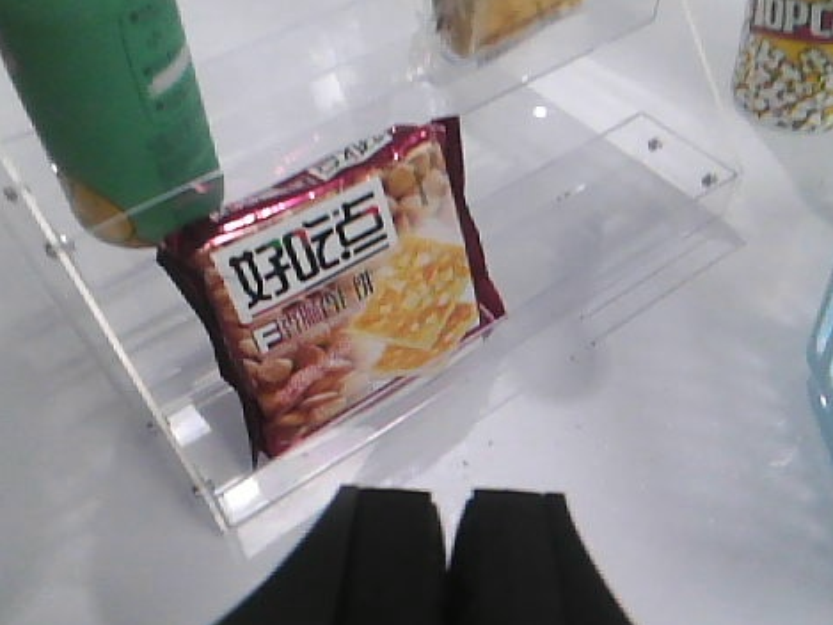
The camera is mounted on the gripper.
If this photo were turned upside down, would the maroon-edged cracker packet at (334, 286) show up to the left or right of the green bottle at (89, 39)?
left
If a detector's box slid from the green bottle at (89, 39) onto the maroon-edged cracker packet at (334, 286) by mistake, did it slide left or right?
right
